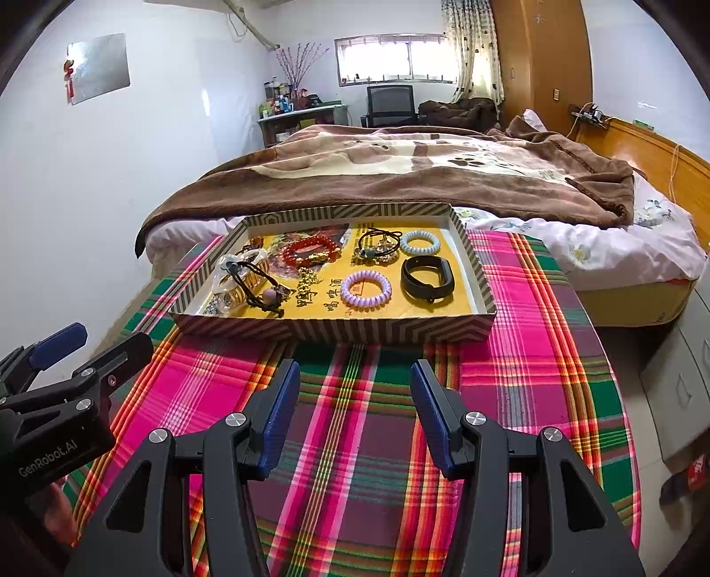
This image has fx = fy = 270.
depth difference (the shallow striped box lid at (x=337, y=331) farther than the plaid tablecloth at (x=355, y=444)) = 0.057 m
the surface at (x=295, y=345) depth from viewpoint = 0.249 m
relative depth the chair at (x=391, y=100) wrt the brown blanket at (x=400, y=173) = 1.279 m
